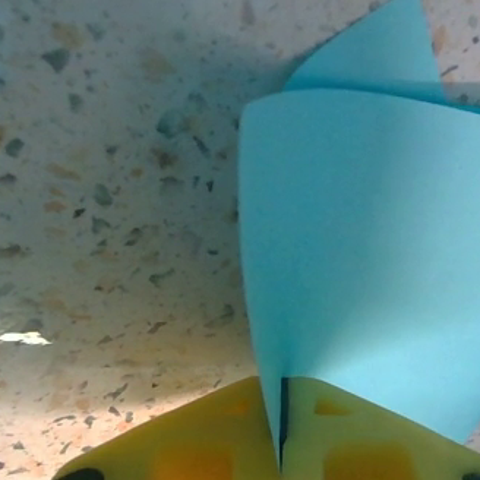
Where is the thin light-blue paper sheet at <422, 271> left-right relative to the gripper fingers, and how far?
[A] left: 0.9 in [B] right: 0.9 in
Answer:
[B] right: 0.9 in
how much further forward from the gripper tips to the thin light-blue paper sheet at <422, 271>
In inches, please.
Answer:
0.5 in.
